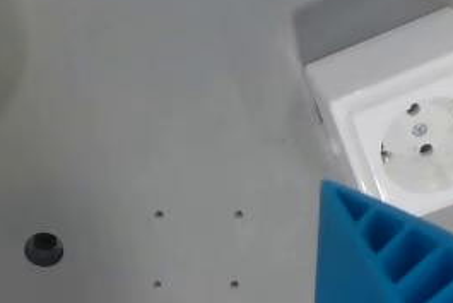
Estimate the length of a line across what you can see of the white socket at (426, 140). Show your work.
Actual size ≈ 7.5 cm
Endpoints: (386, 32), (450, 204)
Apparent size = sqrt((450 - 386)^2 + (204 - 32)^2) = 184 px
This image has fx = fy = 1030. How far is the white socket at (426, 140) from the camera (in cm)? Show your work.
Depth = focal length * actual size / apparent size = 1030 * 7.5 / 184 = 42.0 cm
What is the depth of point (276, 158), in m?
0.455
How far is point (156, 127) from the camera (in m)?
0.447
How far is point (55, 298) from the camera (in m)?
0.485
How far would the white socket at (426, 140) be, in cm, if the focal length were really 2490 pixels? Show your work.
Depth = focal length * actual size / apparent size = 2490 * 7.5 / 184 = 101.5 cm
